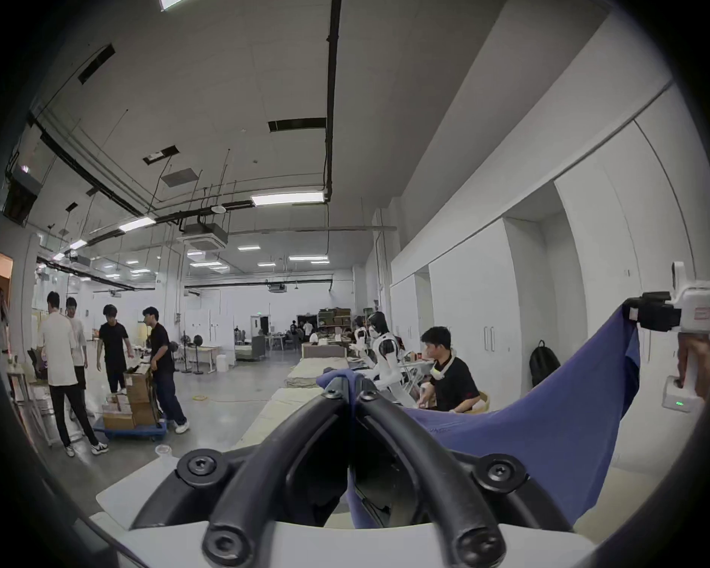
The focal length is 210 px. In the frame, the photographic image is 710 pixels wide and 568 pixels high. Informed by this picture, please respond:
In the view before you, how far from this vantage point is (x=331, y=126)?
2108mm

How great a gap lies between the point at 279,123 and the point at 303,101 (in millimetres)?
738

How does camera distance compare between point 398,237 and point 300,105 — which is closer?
point 300,105

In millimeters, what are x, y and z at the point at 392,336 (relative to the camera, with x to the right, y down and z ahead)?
(407, 572, 2270)

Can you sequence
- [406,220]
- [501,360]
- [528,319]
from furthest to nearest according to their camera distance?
[406,220] → [501,360] → [528,319]

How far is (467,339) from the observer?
2.362 m

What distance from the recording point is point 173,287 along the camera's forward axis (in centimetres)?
592.9

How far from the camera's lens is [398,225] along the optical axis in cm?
627.3

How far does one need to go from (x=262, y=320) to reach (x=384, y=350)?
20.602 ft

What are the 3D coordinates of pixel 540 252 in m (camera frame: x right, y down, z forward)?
(1.944, -0.337, 1.690)

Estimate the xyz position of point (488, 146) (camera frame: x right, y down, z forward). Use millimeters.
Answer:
(2037, -2115, 2430)

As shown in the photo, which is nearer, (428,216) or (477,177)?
(477,177)

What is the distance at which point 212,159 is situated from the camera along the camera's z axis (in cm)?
384.9

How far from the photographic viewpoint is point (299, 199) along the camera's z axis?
10.612 ft

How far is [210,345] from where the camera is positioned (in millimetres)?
5604

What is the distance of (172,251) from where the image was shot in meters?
6.107

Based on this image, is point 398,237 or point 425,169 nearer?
point 425,169

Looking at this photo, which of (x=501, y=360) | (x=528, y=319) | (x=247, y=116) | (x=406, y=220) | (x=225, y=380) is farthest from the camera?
(x=406, y=220)

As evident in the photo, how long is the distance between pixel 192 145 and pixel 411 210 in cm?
587.7

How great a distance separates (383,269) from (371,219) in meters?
2.058

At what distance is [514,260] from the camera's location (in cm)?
162.4

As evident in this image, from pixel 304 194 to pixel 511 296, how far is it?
3.056 m

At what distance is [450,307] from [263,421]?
8.831 ft
